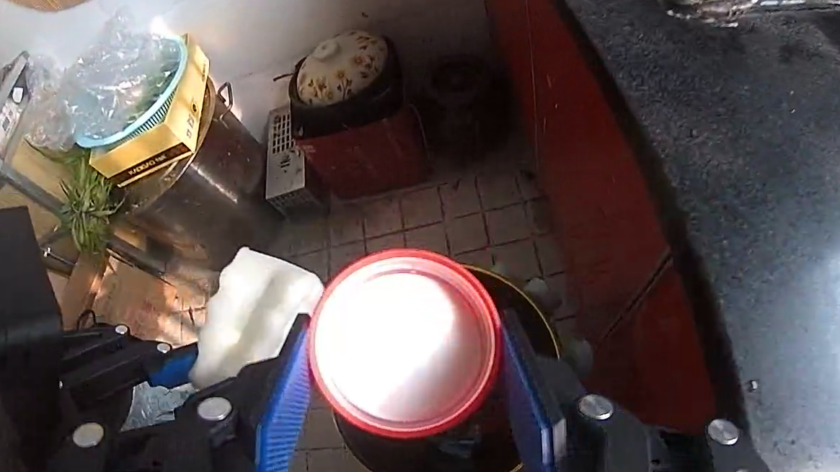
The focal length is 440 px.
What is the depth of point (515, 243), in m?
0.989
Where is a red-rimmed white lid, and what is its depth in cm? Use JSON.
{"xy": [405, 331], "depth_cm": 11.9}
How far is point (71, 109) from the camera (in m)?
0.669
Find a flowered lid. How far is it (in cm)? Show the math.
Location: (345, 64)
Edge pixels: (296, 89), (386, 44)
Size in pixels = √((386 - 296)² + (89 - 44)²) = 101 px
True size ≈ 22.1 cm
Distance from the camera = focal length × true size / size in pixels = 440 × 22.1 / 101 = 96.3 cm
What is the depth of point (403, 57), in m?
1.084
